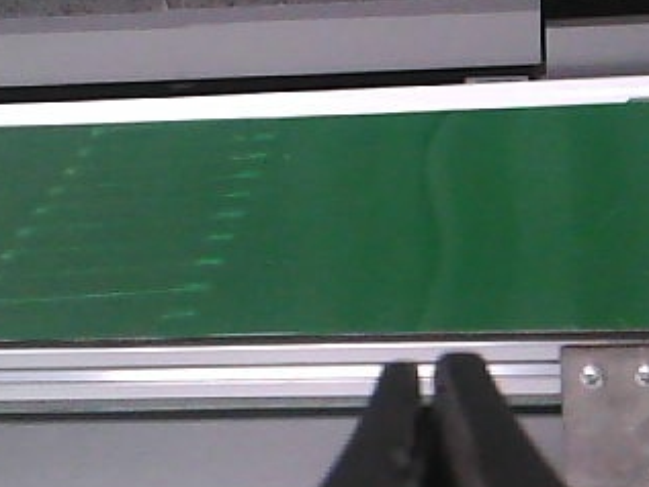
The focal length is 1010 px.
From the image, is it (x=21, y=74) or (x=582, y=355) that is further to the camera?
(x=21, y=74)

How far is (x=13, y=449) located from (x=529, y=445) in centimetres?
32.6

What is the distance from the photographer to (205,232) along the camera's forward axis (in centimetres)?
36.2

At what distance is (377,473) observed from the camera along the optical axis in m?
0.089

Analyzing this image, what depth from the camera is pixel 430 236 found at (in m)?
0.341

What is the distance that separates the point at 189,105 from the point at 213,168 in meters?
0.229

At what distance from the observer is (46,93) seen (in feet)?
2.143

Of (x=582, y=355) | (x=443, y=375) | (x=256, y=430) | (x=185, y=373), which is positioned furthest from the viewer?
(x=256, y=430)

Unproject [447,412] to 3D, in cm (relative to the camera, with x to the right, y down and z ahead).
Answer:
(1.2, 1.6, 9.9)

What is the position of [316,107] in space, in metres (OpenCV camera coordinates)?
(-0.005, -0.081, 0.595)

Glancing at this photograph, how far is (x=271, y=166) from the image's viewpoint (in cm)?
39.7

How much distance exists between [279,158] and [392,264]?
0.090 meters

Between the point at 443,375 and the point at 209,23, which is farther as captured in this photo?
the point at 209,23

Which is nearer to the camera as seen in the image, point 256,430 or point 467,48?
point 256,430

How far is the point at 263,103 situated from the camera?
609 mm

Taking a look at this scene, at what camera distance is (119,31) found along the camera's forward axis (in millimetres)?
617

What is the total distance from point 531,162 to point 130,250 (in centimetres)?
14.9

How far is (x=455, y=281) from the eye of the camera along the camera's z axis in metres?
0.318

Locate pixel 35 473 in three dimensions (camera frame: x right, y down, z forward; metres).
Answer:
(-0.100, 0.080, 0.374)

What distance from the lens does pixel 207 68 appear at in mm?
624

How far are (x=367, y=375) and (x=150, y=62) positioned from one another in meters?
0.376

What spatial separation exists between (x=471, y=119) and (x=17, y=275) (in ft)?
0.596

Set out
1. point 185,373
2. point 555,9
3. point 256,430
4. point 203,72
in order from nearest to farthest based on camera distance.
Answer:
1. point 185,373
2. point 256,430
3. point 555,9
4. point 203,72
